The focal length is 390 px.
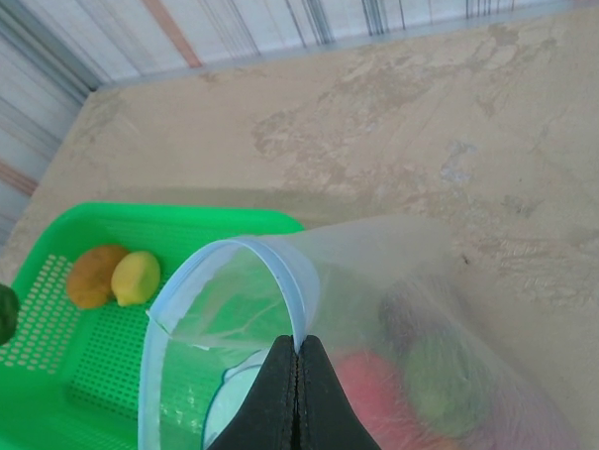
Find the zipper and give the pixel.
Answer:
[275,257]

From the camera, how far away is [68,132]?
2.544 ft

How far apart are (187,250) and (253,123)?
0.225 meters

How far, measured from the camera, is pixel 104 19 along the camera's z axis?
69.0cm

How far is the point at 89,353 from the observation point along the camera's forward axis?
485 millimetres

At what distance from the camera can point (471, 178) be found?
41.1 centimetres

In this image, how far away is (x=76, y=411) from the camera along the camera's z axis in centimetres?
44.6

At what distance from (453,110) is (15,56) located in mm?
797

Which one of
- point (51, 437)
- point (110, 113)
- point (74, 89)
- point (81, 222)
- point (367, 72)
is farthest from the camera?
point (74, 89)

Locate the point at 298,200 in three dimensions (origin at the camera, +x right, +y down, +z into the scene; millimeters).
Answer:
(-1, -30, 480)

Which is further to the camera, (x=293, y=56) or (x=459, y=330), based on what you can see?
(x=293, y=56)

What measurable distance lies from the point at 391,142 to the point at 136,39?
0.542 meters

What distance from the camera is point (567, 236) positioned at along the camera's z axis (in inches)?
13.83

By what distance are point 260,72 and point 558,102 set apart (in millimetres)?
419

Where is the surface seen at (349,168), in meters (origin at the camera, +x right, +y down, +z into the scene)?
(0.061, -0.068, 0.475)

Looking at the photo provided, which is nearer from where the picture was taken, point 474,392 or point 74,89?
point 474,392

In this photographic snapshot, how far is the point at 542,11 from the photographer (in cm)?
48.9

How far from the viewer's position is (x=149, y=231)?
45.3 cm
